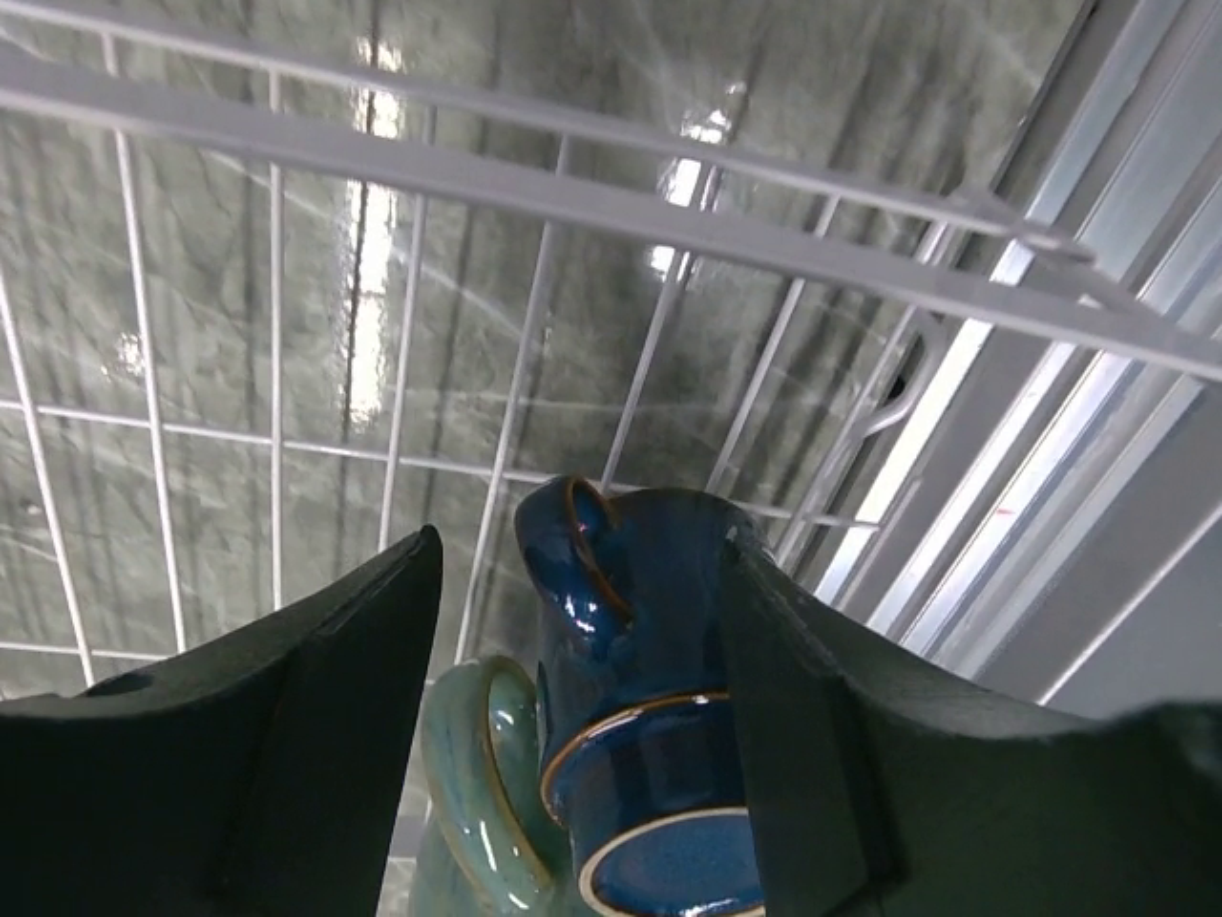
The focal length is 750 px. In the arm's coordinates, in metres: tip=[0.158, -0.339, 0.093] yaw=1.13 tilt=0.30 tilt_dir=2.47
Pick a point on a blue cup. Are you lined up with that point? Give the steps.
Blue cup: at (638, 763)
Where the gripper would land: (578, 550)
Error right in the picture ≈ 0.010 m
Error up in the picture ≈ -0.023 m
Picture right, in the arm's axes = (cos(yaw), sin(yaw)) = (cos(1.13), sin(1.13)) = (0.427, 0.904)
Picture up, in the arm's axes = (-sin(yaw), cos(yaw)) = (-0.904, 0.427)
Move = error right × picture right + error up × picture up = 0.010 × (0.427, 0.904) + (-0.023) × (-0.904, 0.427) = (0.025, -0.001) m
Goal = tip + move = (0.158, -0.339) + (0.025, -0.001) = (0.183, -0.340) m
Distance to move = √(0.025² + (-0.001)²) = 0.025 m
Lined up (within 0.02 m)? 0.025 ≥ 0.02, so no
